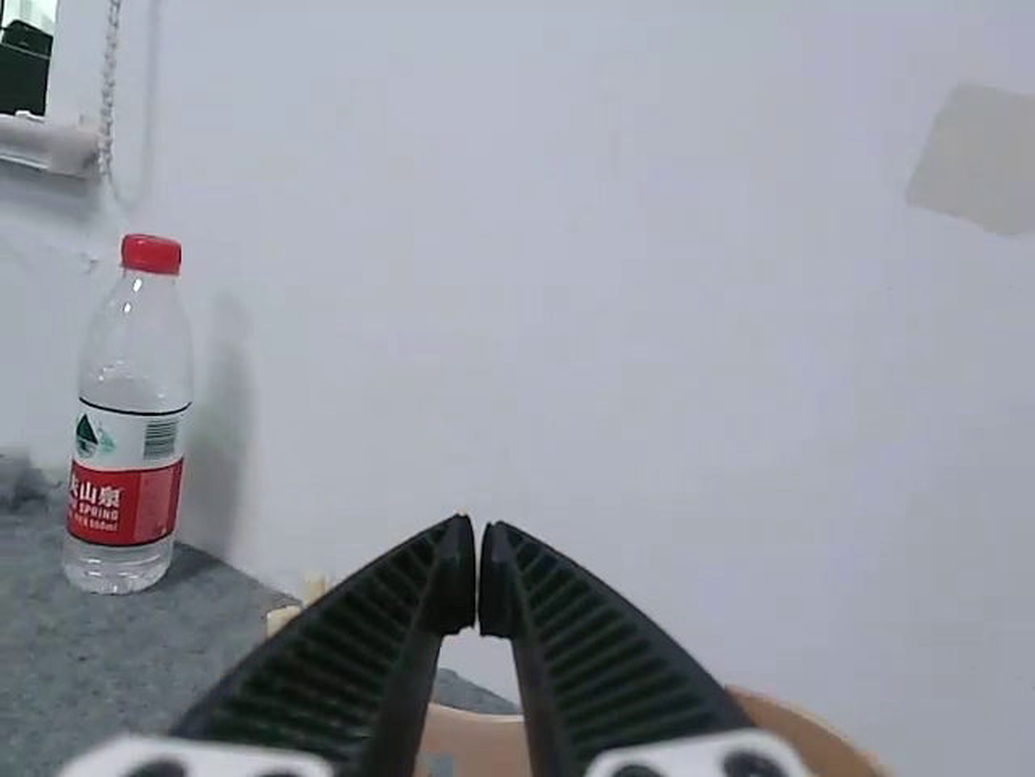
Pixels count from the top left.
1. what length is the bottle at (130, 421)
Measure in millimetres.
223 mm
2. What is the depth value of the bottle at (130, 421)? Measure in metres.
0.446 m
